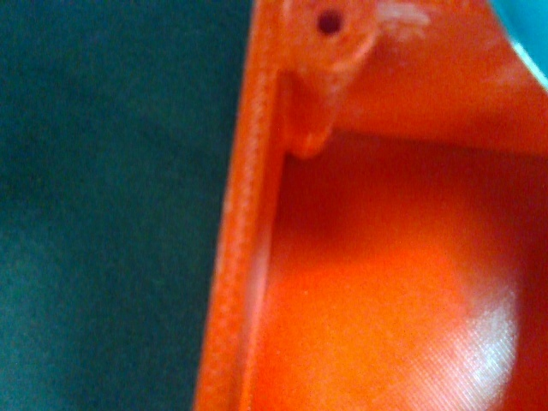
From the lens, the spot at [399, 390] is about 0.127 m away.
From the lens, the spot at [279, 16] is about 0.048 m away.
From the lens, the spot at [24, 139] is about 0.131 m away.
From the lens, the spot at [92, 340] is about 0.131 m away.
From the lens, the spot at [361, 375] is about 0.128 m away.
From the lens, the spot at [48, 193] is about 0.131 m away.
